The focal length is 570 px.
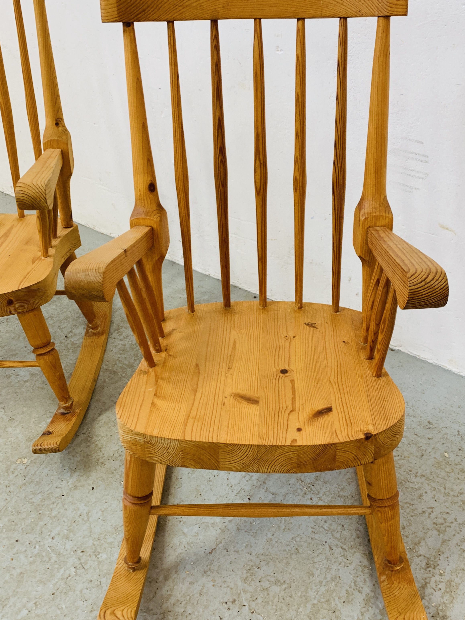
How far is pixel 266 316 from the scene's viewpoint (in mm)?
1032

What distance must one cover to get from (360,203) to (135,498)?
23.9 inches

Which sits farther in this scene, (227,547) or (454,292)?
(454,292)

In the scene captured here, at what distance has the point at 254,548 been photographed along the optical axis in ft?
3.51

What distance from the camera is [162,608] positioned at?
0.97 metres

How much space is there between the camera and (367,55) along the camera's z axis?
4.13 ft

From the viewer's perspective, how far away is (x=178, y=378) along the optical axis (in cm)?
87

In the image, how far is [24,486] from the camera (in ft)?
3.96

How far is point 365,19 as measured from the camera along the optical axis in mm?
1228

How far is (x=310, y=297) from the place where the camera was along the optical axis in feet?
5.50

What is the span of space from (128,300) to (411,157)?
2.68ft

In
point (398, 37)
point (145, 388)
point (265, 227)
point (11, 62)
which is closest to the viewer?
point (145, 388)

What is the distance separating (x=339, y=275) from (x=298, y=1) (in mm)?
453

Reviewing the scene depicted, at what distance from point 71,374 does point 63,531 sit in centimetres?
48

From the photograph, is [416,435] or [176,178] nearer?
[176,178]

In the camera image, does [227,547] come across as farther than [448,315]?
No

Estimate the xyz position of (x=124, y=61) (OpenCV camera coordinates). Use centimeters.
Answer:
(-30, -70, 160)

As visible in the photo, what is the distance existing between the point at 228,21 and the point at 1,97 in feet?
1.93

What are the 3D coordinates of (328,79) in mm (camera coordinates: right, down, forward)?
(227, -548, 1340)

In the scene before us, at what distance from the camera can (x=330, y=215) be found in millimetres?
1497

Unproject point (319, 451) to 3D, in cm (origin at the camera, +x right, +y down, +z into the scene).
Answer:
(11, 18, 73)

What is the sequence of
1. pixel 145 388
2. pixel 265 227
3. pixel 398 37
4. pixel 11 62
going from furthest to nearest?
pixel 11 62 > pixel 398 37 > pixel 265 227 > pixel 145 388

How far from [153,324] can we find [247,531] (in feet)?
1.57
